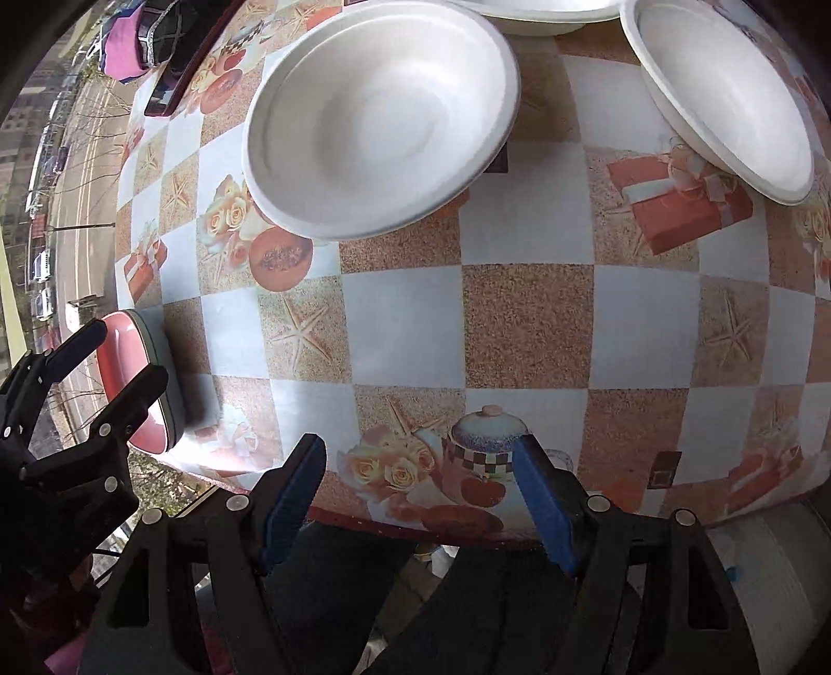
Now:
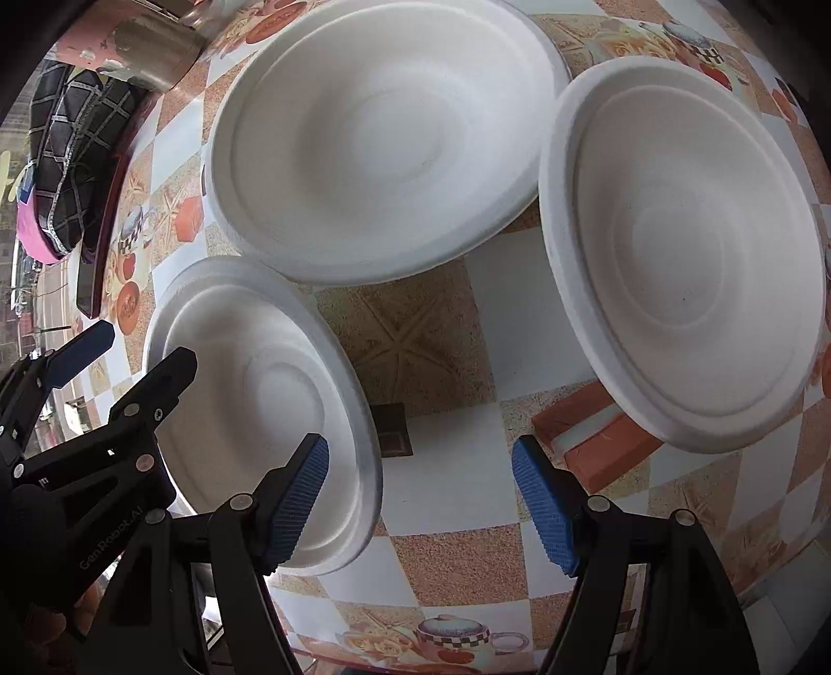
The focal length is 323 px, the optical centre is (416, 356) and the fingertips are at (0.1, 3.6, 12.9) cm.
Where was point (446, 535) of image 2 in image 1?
[523, 267]
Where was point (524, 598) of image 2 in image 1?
[583, 387]
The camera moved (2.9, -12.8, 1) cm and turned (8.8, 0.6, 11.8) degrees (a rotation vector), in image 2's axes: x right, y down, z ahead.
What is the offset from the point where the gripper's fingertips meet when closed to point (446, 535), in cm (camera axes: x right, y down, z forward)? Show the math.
Match in image 1: (523, 267)
Lens distortion: too large to triangulate
Depth ≈ 15.4 cm
Right of the camera ≈ 1.6 cm
Down from the camera ≈ 9.6 cm
From the fingertips = (right, down, depth) - fingertips = (1.6, 9.6, 15.4) - (0.1, 3.6, 12.9) = (1.5, 6.0, 2.5) cm
Would closing now pinch that exact spot? no
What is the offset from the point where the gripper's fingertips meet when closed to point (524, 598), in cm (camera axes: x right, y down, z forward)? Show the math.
Match in image 1: (583, 387)
Lens distortion: too large to triangulate
Depth ≈ 15.0 cm
Right of the camera ≈ 6.7 cm
Down from the camera ≈ 15.1 cm
From the fingertips = (right, down, depth) - fingertips = (6.7, 15.1, 15.0) - (0.1, 3.6, 12.9) = (6.6, 11.5, 2.1) cm
Would closing now pinch that exact spot? no
